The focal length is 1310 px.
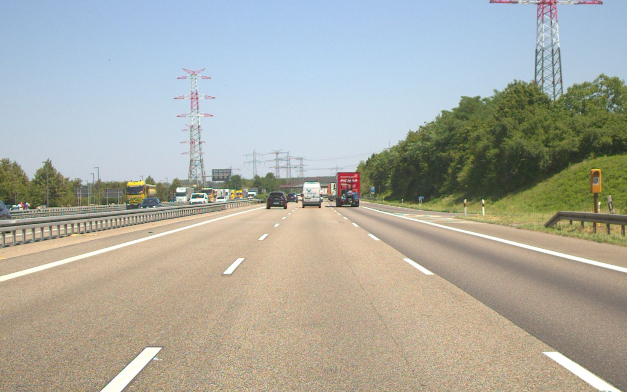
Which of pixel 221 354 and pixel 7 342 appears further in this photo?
pixel 7 342

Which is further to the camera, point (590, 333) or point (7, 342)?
point (590, 333)

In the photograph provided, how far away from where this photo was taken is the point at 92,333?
13.7 metres

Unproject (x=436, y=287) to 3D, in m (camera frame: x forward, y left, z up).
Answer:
(20.76, -1.96, -1.44)

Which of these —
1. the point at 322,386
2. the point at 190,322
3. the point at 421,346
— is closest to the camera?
the point at 322,386

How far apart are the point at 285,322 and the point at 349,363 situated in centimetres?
370

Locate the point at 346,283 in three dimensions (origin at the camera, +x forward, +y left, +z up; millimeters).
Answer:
(21692, -545, -1439)

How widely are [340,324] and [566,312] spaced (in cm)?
324

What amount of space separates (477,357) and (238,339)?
107 inches

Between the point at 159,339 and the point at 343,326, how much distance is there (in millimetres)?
2325

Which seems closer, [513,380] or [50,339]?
[513,380]

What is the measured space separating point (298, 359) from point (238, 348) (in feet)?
3.07

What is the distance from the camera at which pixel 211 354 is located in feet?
39.8

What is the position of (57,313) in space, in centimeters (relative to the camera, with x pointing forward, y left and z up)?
(1624, 318, -145)

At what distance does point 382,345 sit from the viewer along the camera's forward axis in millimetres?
12939

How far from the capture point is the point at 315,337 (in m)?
13.7

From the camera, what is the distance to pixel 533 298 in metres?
18.8

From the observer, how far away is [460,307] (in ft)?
56.9

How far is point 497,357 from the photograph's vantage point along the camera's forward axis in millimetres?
12010

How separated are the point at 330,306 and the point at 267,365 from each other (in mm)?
5965

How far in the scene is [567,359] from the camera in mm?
11960

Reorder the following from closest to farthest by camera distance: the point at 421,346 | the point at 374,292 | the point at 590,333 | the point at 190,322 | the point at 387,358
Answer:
1. the point at 387,358
2. the point at 421,346
3. the point at 590,333
4. the point at 190,322
5. the point at 374,292

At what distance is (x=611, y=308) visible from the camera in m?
17.0
